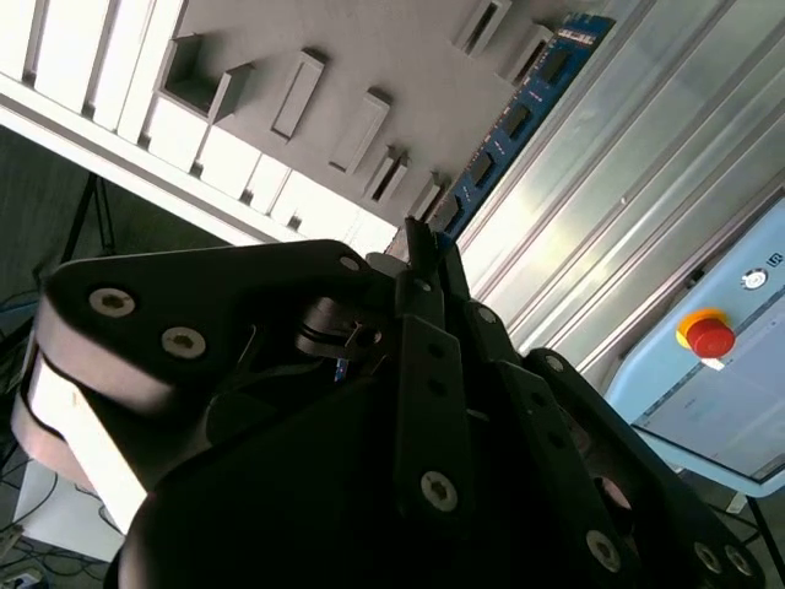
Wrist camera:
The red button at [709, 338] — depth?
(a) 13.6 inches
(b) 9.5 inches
a

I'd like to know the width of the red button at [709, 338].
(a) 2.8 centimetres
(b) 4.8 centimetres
a

